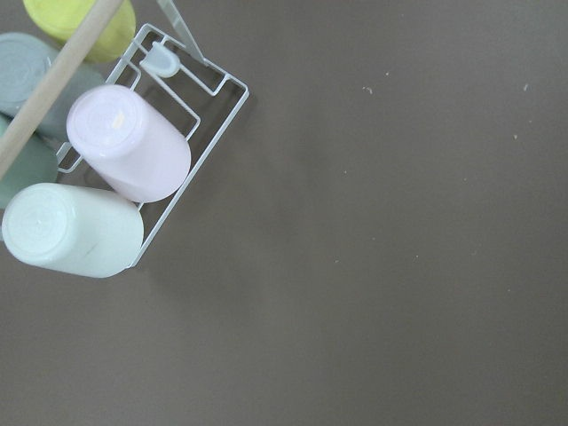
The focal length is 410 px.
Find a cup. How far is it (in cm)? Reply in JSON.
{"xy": [72, 230], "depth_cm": 27.8}
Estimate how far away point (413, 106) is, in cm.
43.7
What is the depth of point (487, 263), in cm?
42.9
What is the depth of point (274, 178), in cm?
43.8
